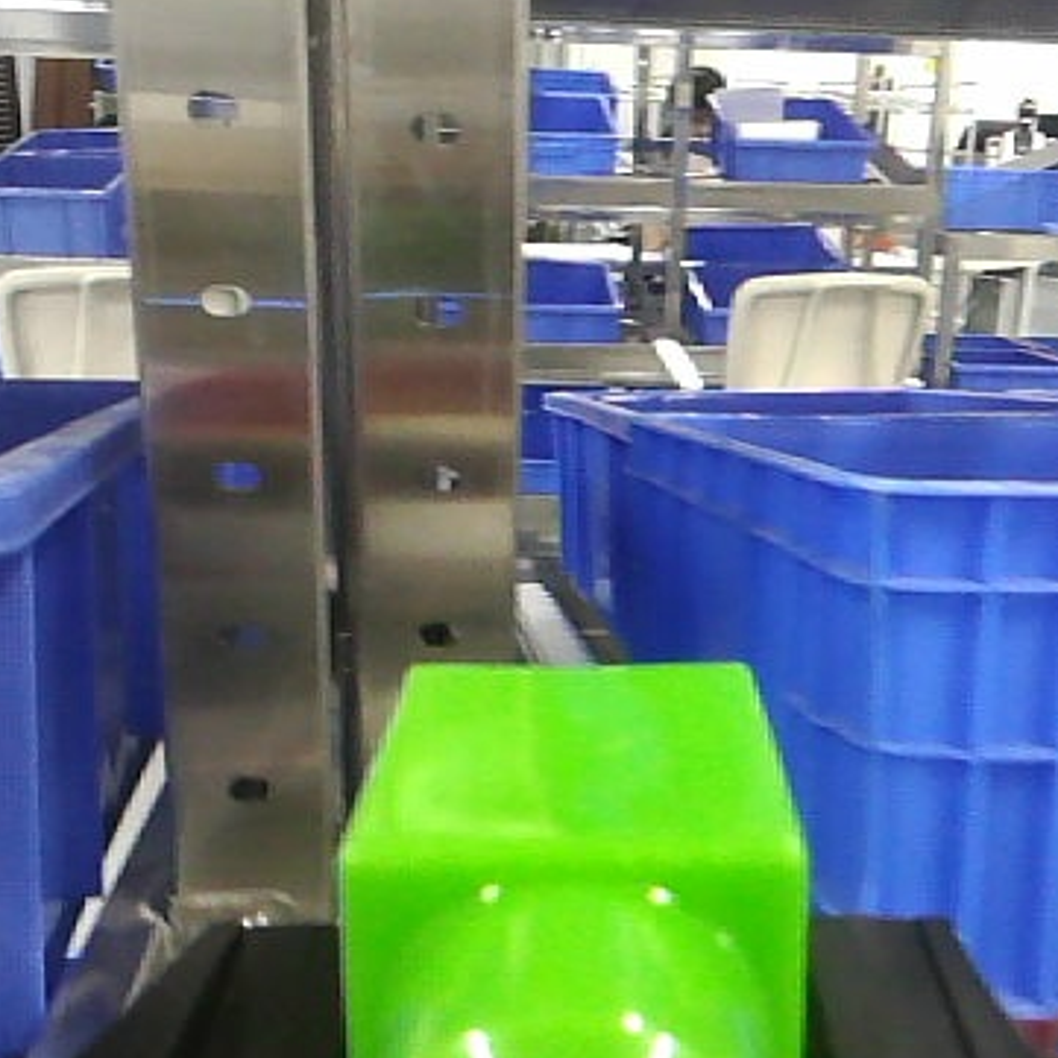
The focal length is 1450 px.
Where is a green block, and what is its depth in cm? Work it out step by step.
Pixel: (575, 866)
Opposite edges: (350, 1014), (801, 1021)
Apparent size = √((801 - 350)² + (1021 - 1014)²) = 451 px
Real size ≈ 2.8 cm
Distance = focal length × real size / apparent size = 1450 × 2.8 / 451 = 9.0 cm
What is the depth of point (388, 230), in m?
0.404
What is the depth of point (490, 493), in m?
0.445
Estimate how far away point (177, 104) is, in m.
0.381
